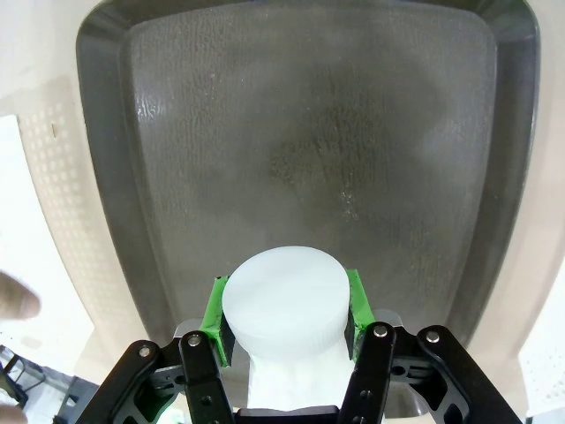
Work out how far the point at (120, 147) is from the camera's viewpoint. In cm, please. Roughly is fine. Roughly 20 centimetres from the viewpoint.
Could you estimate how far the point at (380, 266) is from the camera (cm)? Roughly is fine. About 22 centimetres.
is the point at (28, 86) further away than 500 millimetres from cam Nope.
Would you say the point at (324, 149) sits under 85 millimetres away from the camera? Nope.
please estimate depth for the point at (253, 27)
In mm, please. 162 millimetres or so.
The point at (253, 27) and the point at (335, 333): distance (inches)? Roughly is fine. ~6 inches
